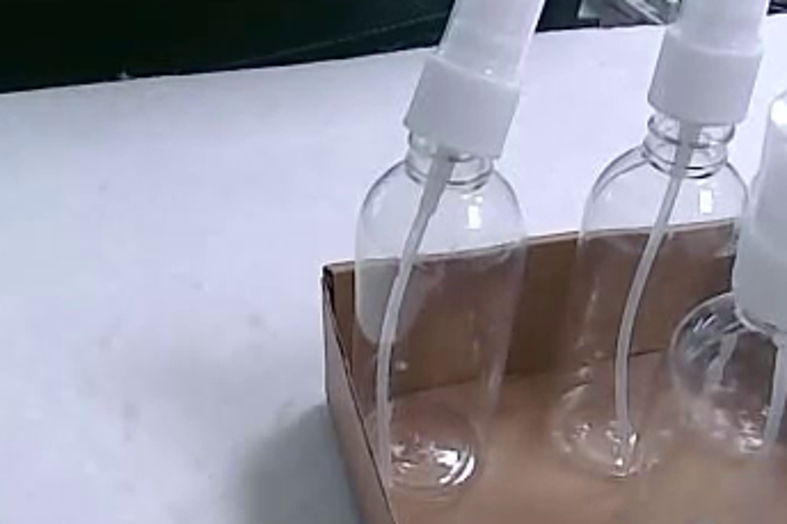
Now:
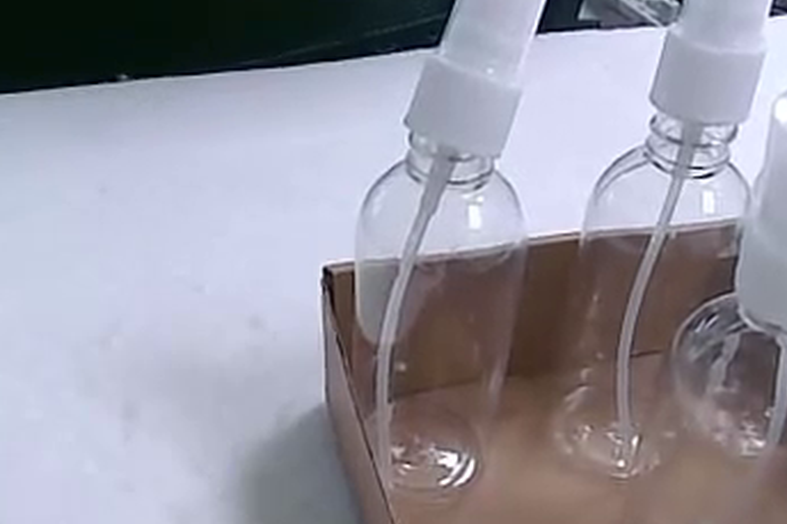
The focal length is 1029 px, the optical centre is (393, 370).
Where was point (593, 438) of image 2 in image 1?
[592, 436]
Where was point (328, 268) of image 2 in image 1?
[328, 268]
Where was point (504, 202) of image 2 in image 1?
[503, 202]
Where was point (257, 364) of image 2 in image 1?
[257, 363]
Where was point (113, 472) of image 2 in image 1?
[114, 470]
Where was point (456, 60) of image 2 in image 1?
[455, 61]
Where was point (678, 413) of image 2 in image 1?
[675, 411]
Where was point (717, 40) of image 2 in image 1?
[714, 41]
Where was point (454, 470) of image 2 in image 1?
[453, 468]
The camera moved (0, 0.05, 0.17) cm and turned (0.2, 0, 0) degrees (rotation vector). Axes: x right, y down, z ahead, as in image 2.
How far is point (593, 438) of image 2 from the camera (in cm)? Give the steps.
In image 1: (592, 436)
Lens distortion: small
Corrected for the turn = (592, 436) rotated by (-0.2, 0, 0) degrees = (592, 440)
Disparity in y = 440 − 438 = 2 px, too small to triangulate
Depth by eye ≈ 31.9 cm
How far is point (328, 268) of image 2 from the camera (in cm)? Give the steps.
In image 1: (328, 268)
Lens distortion: small
Corrected for the turn = (328, 268) rotated by (-0.2, 0, 0) degrees = (328, 272)
Disparity in y = 272 − 268 = 4 px, too small to triangulate
Depth by eye ≈ 29.7 cm
